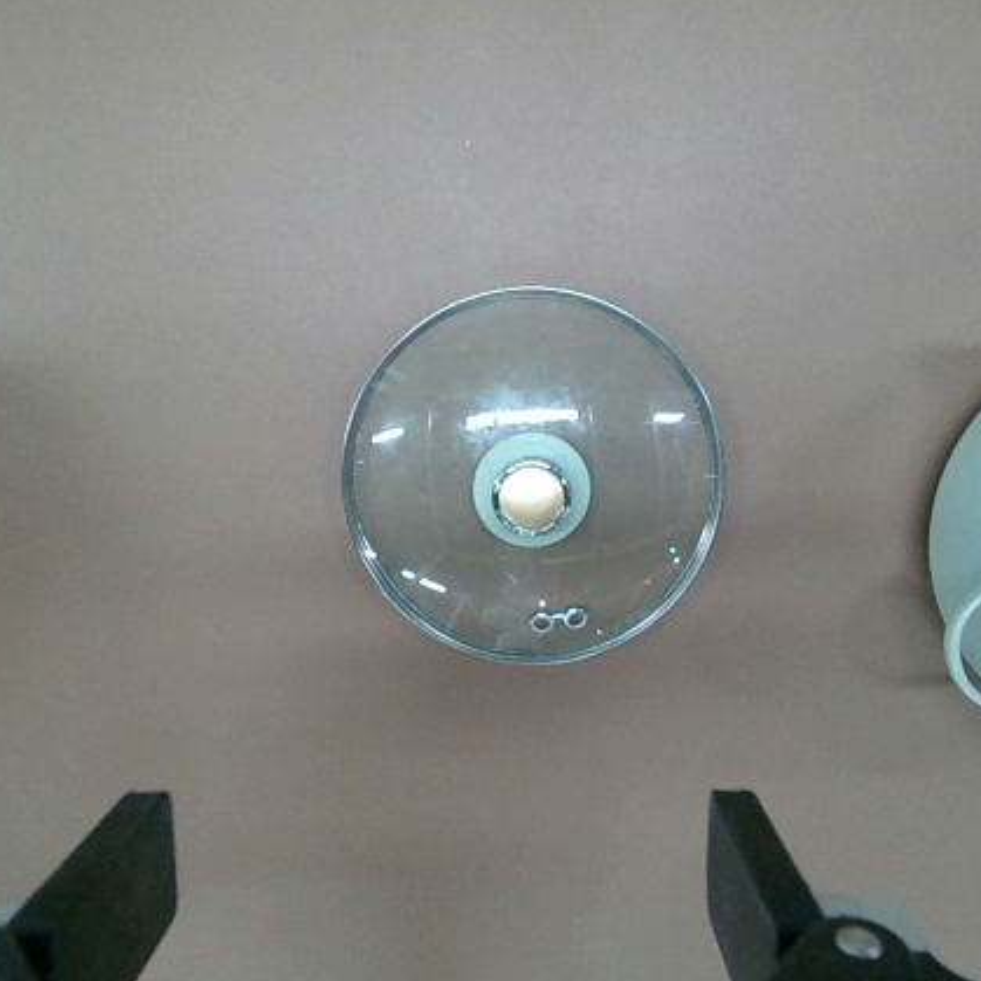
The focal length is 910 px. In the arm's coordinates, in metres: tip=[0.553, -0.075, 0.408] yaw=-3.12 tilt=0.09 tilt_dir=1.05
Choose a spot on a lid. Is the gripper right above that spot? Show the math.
Lid: at (534, 476)
Going straight down, the gripper lands at: (516, 460)
Gap right in the picture ≈ 0.012 m
Gap up in the picture ≈ -0.010 m
Picture right, in the arm's axes = (cos(yaw), sin(yaw)) = (cos(-3.12), sin(-3.12)) = (-1.000, -0.022)
Picture up, in the arm's axes = (-sin(yaw), cos(yaw)) = (0.022, -1.000)
Move = gap right × picture right + gap up × picture up = 0.012 × (-1.000, -0.022) + (-0.010) × (0.022, -1.000) = (-0.012, 0.010) m
Target = tip + move = (0.553, -0.075) + (-0.012, 0.010) = (0.541, -0.065) m
Length of the move = √((-0.012)² + 0.010²) = 0.016 m
Lined up (within 0.02 m)? 0.016 < 0.02, so yes
